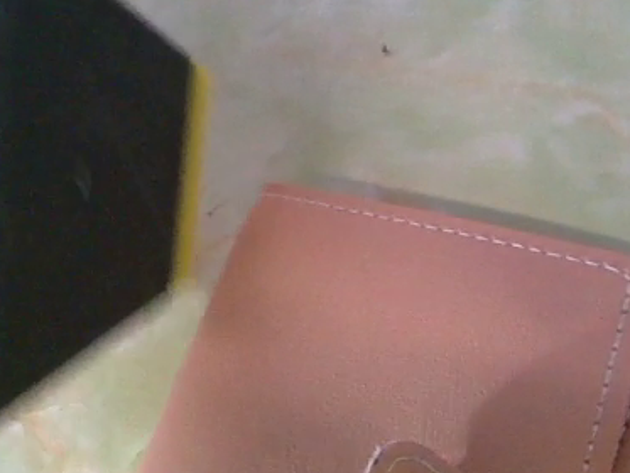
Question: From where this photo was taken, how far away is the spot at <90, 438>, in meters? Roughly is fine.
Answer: 0.14 meters

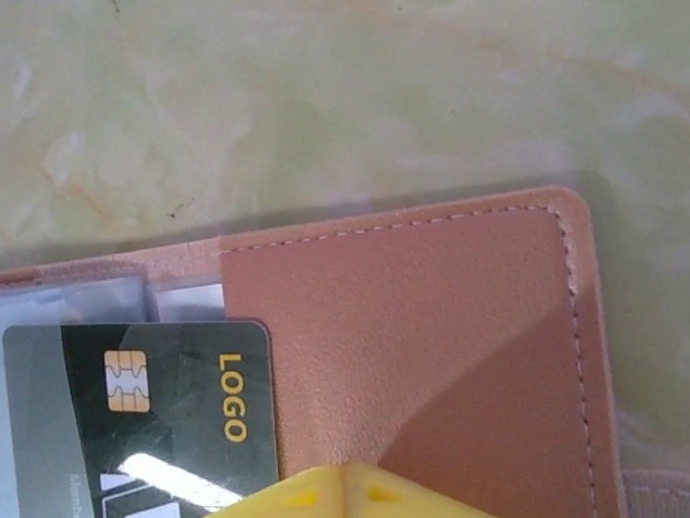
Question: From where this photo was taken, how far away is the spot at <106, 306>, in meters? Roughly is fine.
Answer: 0.11 meters

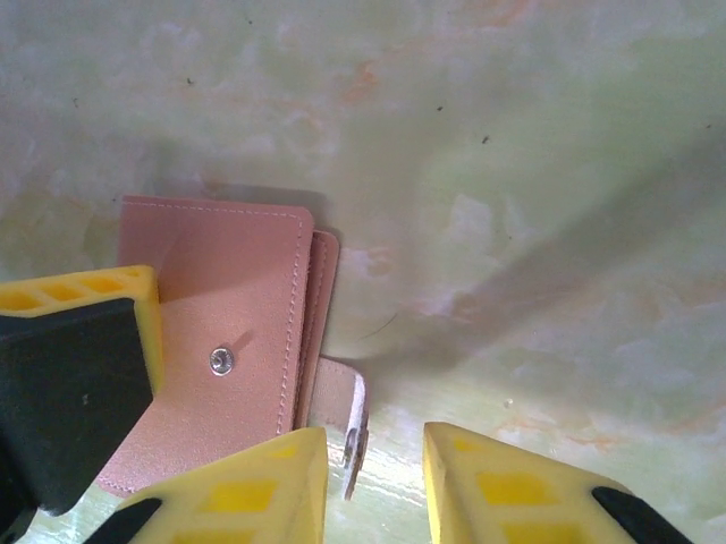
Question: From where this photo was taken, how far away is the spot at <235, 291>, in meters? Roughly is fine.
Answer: 0.15 meters

